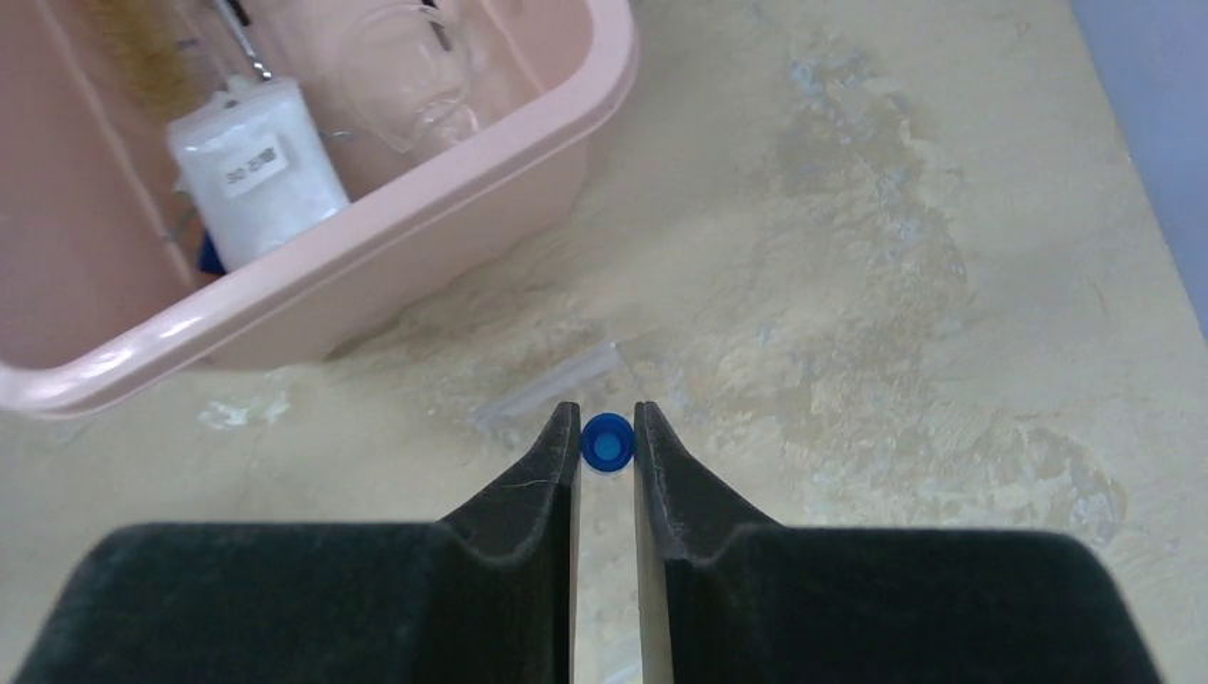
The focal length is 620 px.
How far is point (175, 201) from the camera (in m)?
0.29
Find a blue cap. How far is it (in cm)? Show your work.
Position in the image: (606, 442)
Endpoints: (608, 413), (608, 472)
Size in the image = 472 - 413 = 59 px
True size ≈ 1.2 cm
Depth = focal length · true size / size in the image = 620 · 1.2 / 59 = 12.6 cm
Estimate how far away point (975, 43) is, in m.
0.33
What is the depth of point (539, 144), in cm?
17.4
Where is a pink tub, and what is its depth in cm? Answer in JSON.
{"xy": [111, 317], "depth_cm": 21.4}
